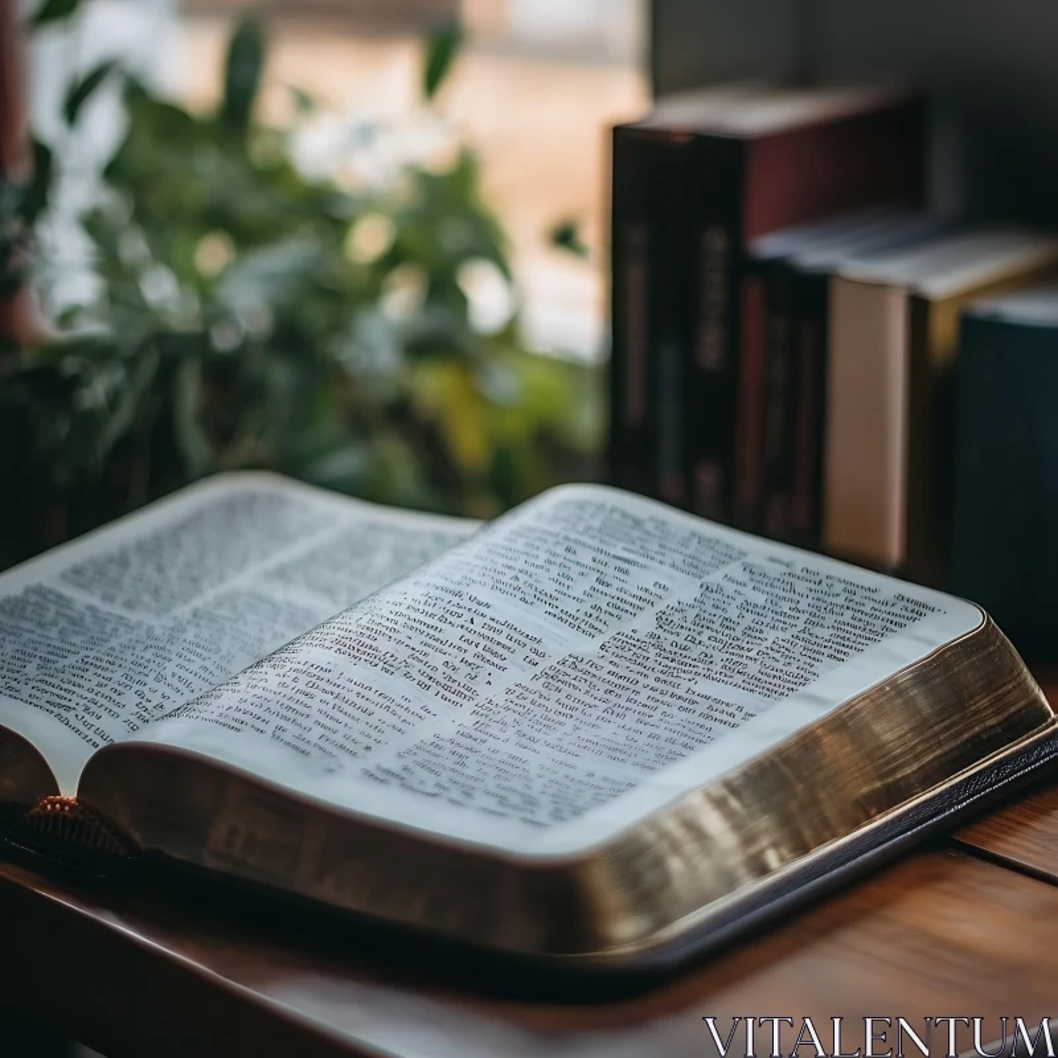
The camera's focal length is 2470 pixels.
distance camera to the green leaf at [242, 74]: 129.2 centimeters
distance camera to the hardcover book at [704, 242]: 110.1 centimeters
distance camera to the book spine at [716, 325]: 111.1 centimeters
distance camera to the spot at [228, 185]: 132.2 centimeters
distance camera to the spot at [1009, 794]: 88.0 centimeters
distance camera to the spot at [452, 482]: 149.6 centimeters
